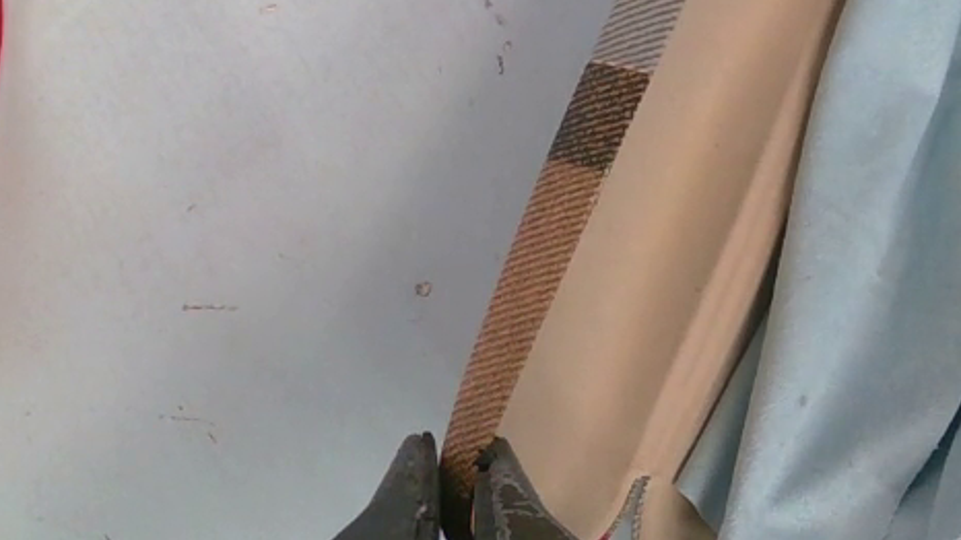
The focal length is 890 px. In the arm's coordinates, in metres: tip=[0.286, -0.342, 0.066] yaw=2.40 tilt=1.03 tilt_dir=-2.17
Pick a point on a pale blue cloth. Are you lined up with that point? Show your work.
Pale blue cloth: at (933, 266)
Going straight down, the gripper lands at: (521, 462)
Gap right in the image ≈ 0.084 m
Gap up in the image ≈ 0.037 m
Image right, in the arm's axes = (cos(yaw), sin(yaw)) = (cos(2.40), sin(2.40)) = (-0.737, 0.675)
Image up, in the arm's axes = (-sin(yaw), cos(yaw)) = (-0.675, -0.737)
Move = gap right * image right + gap up * image up = 0.084 * (-0.737, 0.675) + 0.037 * (-0.675, -0.737) = (-0.087, 0.029) m
Target = tip + move = (0.286, -0.342) + (-0.087, 0.029) = (0.199, -0.313) m
Length of the move = sqrt((-0.087)^2 + 0.029^2) = 0.092 m
Lined up (within 0.02 m)? 0.092 >= 0.02, so no
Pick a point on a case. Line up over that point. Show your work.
Case: at (706, 248)
Going straight down, the gripper lands at: (521, 462)
Gap right in the image ≈ 0.042 m
Gap up in the image ≈ 0.040 m
Image right, in the arm's axes = (cos(yaw), sin(yaw)) = (cos(2.40), sin(2.40)) = (-0.737, 0.675)
Image up, in the arm's axes = (-sin(yaw), cos(yaw)) = (-0.675, -0.737)
Move = gap right * image right + gap up * image up = 0.042 * (-0.737, 0.675) + 0.040 * (-0.675, -0.737) = (-0.058, -0.001) m
Target = tip + move = (0.286, -0.342) + (-0.058, -0.001) = (0.228, -0.343) m
Length of the move = sqrt((-0.058)^2 + (-0.001)^2) = 0.058 m
Lined up already (within 0.02 m)? 0.058 >= 0.02, so no
